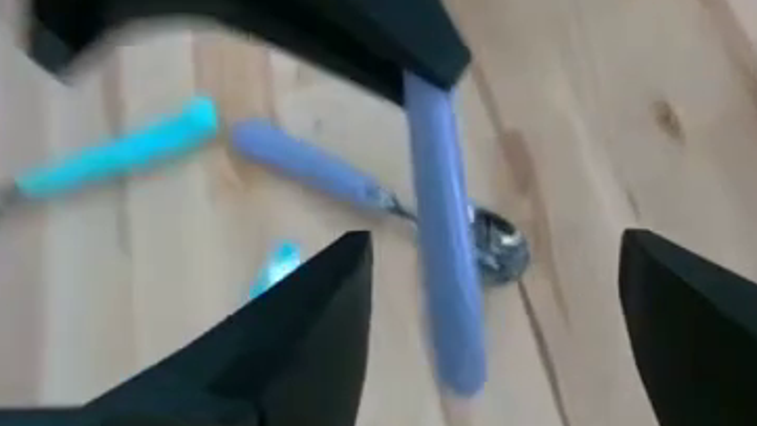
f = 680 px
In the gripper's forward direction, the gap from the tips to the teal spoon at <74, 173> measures 22.1 cm.
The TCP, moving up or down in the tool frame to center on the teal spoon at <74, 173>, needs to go 7.5 cm down.
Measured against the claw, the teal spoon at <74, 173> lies left.
